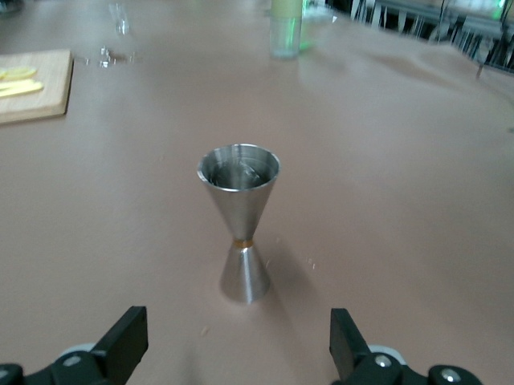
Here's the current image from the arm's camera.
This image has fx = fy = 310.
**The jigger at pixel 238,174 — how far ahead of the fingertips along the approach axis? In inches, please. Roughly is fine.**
2

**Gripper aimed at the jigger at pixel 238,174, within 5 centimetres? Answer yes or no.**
No

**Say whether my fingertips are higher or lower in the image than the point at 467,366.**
Higher

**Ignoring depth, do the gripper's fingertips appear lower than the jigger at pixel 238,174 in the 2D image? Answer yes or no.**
Yes

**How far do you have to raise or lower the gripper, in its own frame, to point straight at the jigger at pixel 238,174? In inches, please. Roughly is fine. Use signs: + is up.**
3

